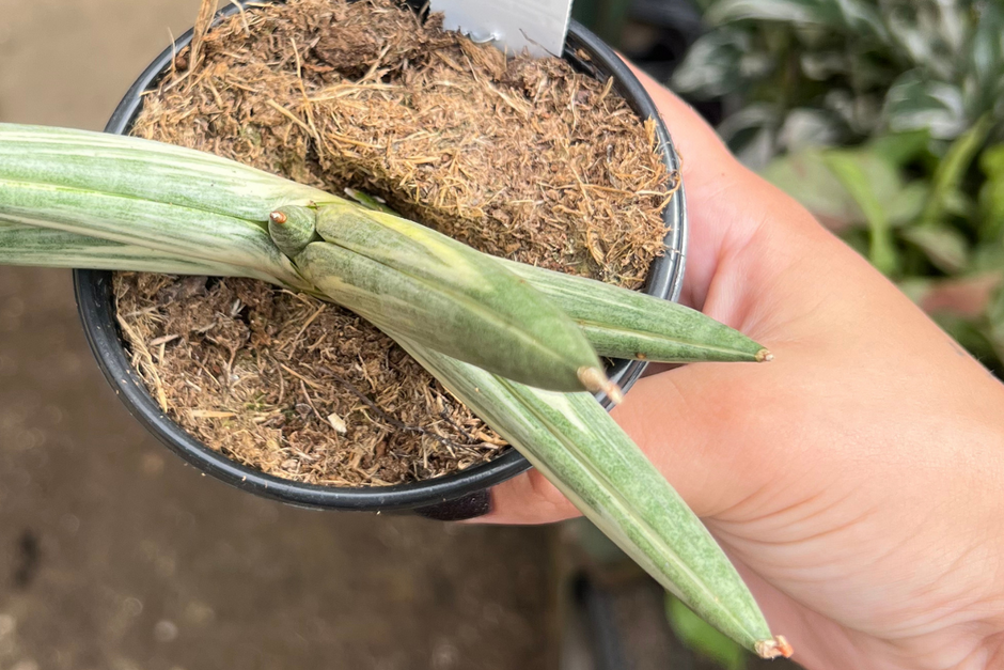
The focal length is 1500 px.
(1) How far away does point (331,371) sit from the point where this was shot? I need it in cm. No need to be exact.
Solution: 28 cm
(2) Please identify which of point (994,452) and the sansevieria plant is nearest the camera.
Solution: the sansevieria plant
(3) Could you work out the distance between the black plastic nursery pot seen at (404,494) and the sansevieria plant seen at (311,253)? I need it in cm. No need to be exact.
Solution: 5 cm
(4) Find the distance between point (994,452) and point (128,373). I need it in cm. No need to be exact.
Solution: 17 cm
